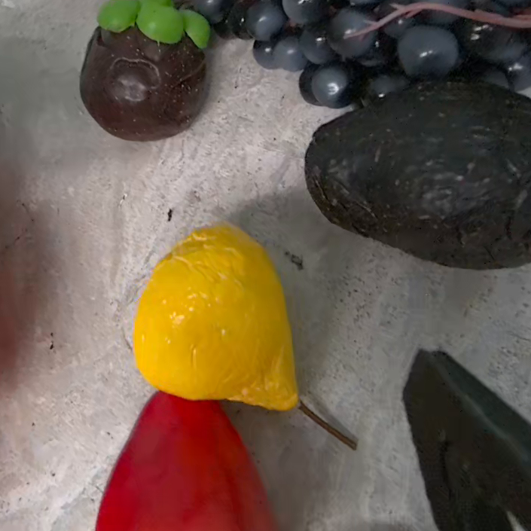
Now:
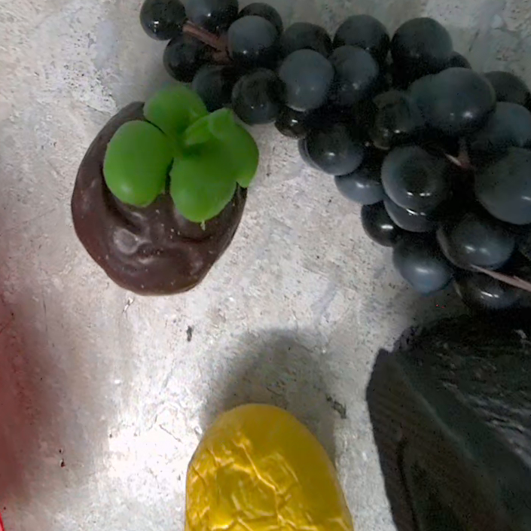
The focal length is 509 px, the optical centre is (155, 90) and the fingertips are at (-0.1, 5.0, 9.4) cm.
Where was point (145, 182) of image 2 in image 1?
[123, 16]
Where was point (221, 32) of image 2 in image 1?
out of view
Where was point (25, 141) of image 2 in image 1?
[63, 95]
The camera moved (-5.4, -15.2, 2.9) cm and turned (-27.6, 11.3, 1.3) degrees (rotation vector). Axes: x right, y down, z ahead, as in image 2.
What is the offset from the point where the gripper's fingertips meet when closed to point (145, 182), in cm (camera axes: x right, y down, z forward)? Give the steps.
Same point in image 1: (123, 16)
Lens distortion: small
With the camera's turn undone = (123, 16) rotated by (27.6, -11.3, -1.3) degrees = (-7, -286)
Shift in y = -286 - 182 = -468 px
Pixels from centre = -286 - 90 = -376 px
Depth = (focal length × move down - pixels from centre × move ahead) / shift = (509 × (-15.2) - (-376) × 2.9) / (-468) = (-7736.8 - (-1090.4)) / (-468) = -6646.4 / (-468) = 14.2 cm
Right of the camera ≈ -0.3 cm
Down from the camera ≈ 2.4 cm
From the fingertips = (right, down, depth) - fingertips = (-0.3, 2.4, 14.2) - (-0.1, 5.0, 9.4) = (-0.2, -2.6, 4.8) cm
Between the fingers? no
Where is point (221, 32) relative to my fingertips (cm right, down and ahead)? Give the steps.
Same point in image 1: out of view, so can't triangulate
Depth by eye ≈ 19.4 cm
Right of the camera = (x - centre x) × depth / focal length = (221 - 155) × 19.4 / 509 = 2.5 cm
Down from the camera = (y - centre y) × depth / focal length = (32 - 90) × 19.4 / 509 = -2.2 cm
From the fingertips = (right, down, depth) - fingertips = (2.5, -2.2, 19.4) - (-0.1, 5.0, 9.4) = (2.6, -7.2, 10.0) cm
Between the fingers? no
